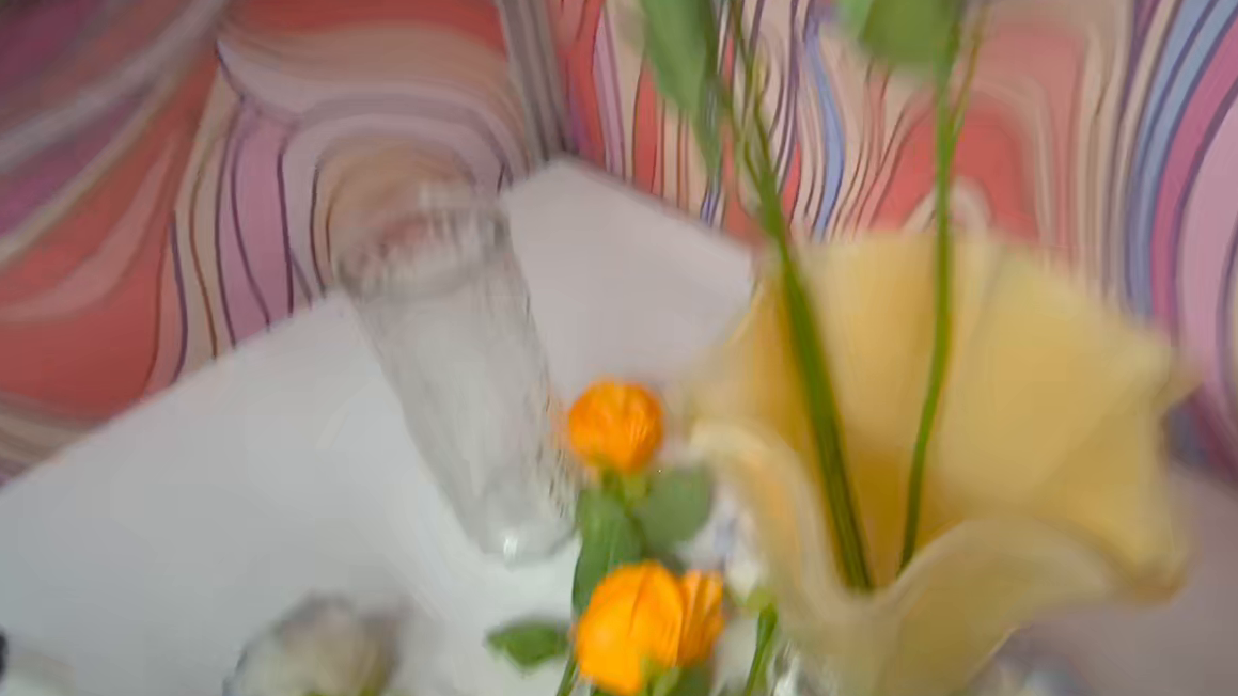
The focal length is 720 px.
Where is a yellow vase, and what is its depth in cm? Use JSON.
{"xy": [1033, 542], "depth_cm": 16.8}
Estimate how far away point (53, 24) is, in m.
0.461
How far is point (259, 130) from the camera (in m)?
0.577
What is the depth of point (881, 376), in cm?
27.1
